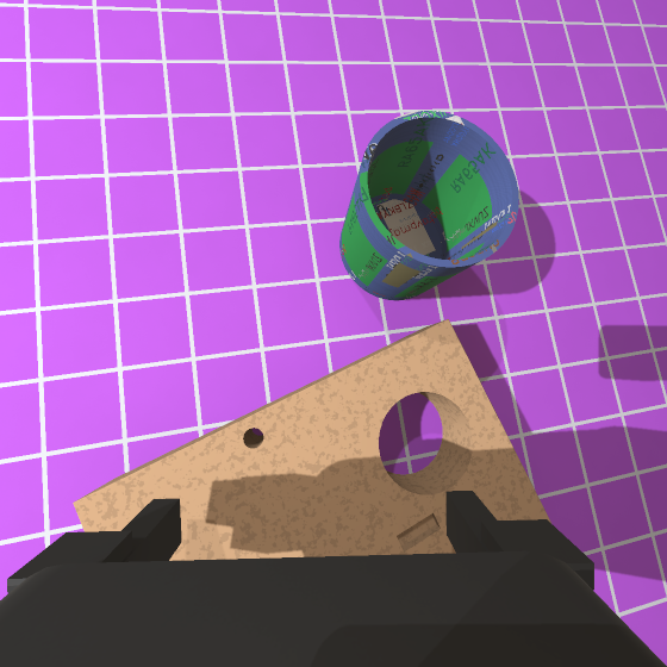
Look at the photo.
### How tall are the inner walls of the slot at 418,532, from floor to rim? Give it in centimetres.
0.5

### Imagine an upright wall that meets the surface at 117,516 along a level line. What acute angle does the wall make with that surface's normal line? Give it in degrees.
0

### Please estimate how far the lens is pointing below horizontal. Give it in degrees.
79

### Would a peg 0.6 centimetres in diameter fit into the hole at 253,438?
yes

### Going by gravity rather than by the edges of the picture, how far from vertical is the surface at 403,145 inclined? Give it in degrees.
1

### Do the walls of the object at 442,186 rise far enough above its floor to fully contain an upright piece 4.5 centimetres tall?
yes

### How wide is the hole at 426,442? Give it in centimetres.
5.3

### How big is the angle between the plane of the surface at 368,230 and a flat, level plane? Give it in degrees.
89

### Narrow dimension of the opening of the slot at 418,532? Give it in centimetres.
0.9

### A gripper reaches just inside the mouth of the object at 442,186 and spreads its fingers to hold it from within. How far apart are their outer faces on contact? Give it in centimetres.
7.2

